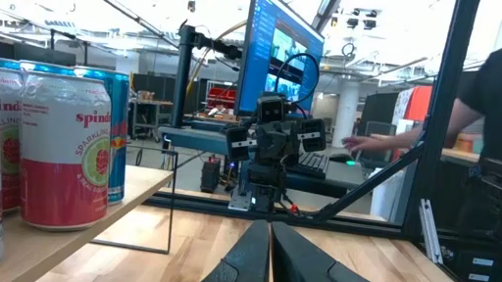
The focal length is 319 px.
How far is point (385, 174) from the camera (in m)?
0.728
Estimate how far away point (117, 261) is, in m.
0.507
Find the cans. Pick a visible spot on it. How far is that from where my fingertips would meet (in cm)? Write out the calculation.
Where the fingertips would meet: pixel (270, 235), depth ≈ 11.0 cm
Cans: pixel (62, 147), depth ≈ 23.3 cm
Forward = object depth - fingertip depth = 23.3 - 11.0 = 12.3 cm
Right of the fingertips ≈ -14.2 cm
Down from the fingertips ≈ -4.3 cm
Distance = sqrt(forward^2 + right^2 + down^2) = sqrt(12.3^2 + (-14.2)^2 + (-4.3)^2) = 19.3 cm
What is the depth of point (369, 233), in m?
0.766
